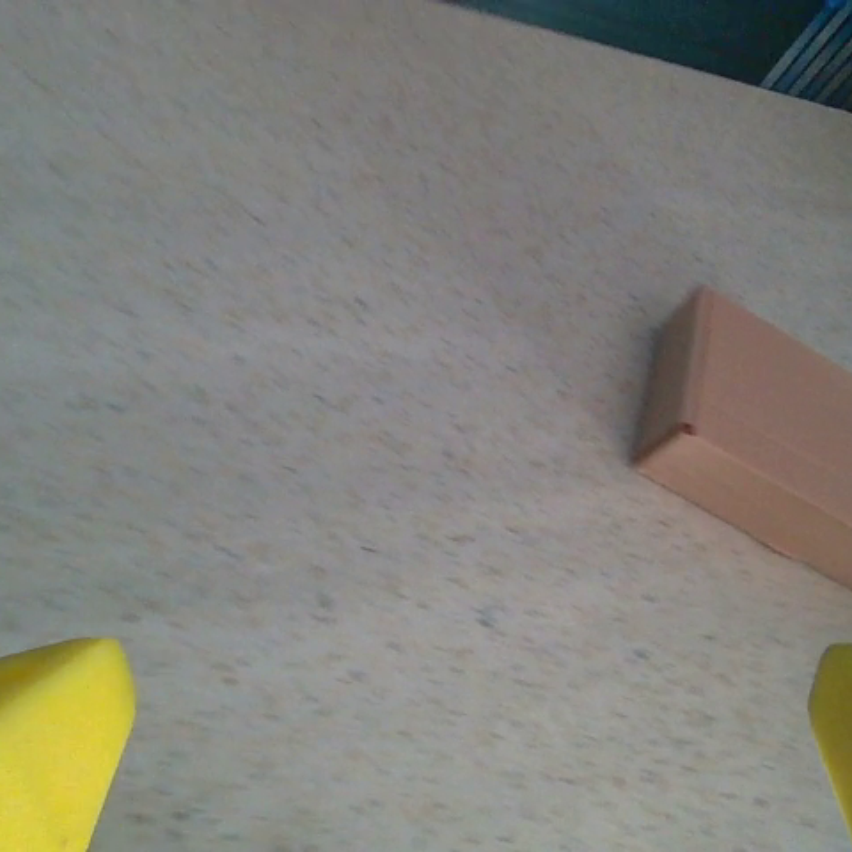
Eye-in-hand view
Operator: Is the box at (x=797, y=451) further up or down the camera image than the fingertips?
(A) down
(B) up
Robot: (B) up
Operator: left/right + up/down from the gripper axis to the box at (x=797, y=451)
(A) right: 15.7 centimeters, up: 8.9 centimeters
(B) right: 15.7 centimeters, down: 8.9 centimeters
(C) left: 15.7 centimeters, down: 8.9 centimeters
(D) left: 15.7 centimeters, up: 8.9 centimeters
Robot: (B) right: 15.7 centimeters, down: 8.9 centimeters
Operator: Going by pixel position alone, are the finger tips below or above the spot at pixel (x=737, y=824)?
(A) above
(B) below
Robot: (A) above
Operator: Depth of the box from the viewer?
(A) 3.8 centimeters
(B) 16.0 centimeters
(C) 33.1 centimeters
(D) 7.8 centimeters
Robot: (C) 33.1 centimeters
